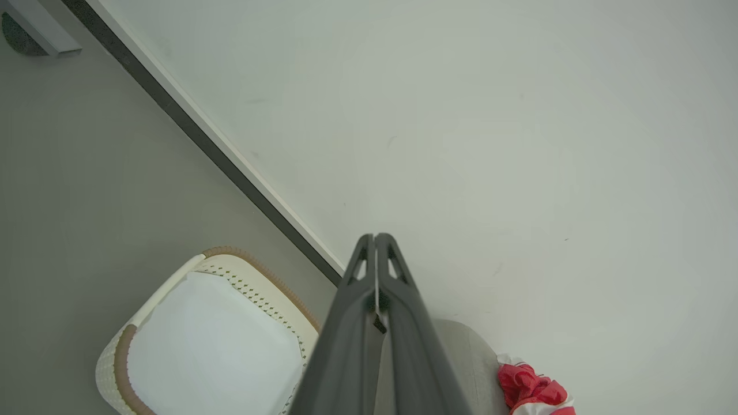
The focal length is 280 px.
Query: What's the camera depth reading for pixel (573, 338)?
a) 0.45 m
b) 0.84 m
Result: b) 0.84 m
Query: What's the camera depth reading for pixel (436, 176)?
a) 1.20 m
b) 0.60 m
Result: b) 0.60 m
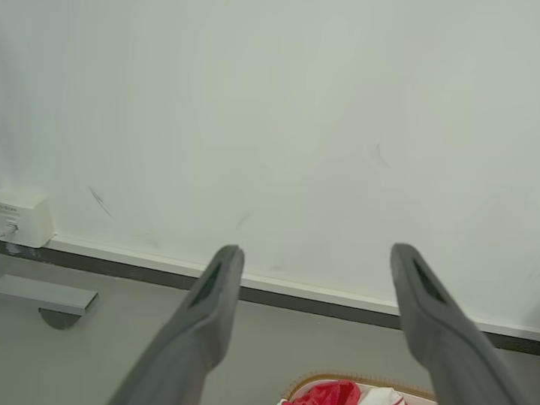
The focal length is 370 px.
Query: What's the camera depth reading for pixel (63, 333)?
a) 0.66 m
b) 0.96 m
c) 2.05 m
d) 1.41 m
Result: a) 0.66 m
Query: What's the camera depth reading for pixel (34, 58)?
a) 3.04 m
b) 1.04 m
c) 1.78 m
d) 0.61 m
Result: d) 0.61 m
